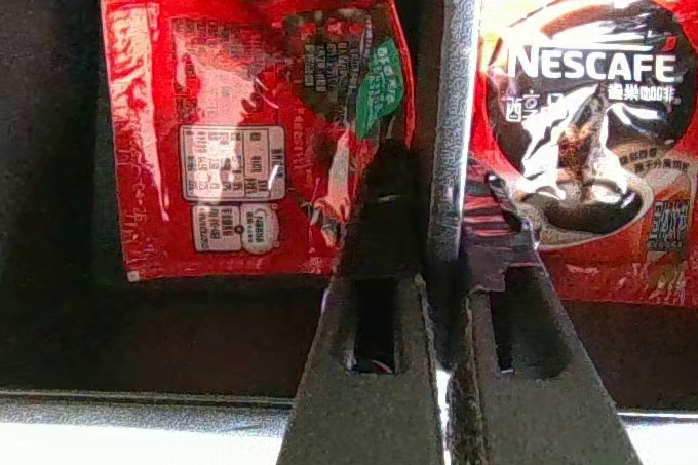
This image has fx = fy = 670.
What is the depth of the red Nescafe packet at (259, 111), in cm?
16.8
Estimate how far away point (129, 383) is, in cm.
12.9
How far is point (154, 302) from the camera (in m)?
0.167
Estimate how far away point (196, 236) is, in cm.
17.1
